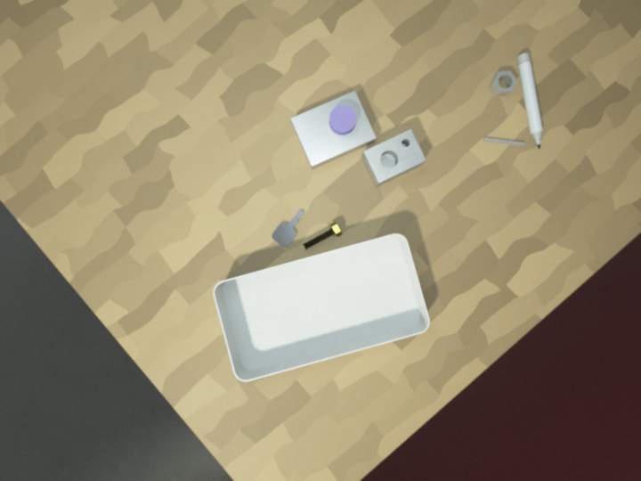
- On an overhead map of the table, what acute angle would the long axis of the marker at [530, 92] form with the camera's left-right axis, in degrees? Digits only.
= 81
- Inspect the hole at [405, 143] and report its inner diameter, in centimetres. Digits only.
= 1.0
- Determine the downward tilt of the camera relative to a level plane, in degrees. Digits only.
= 88
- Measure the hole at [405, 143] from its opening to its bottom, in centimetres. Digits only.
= 1.8
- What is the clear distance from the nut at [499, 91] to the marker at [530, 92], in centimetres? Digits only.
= 0.9
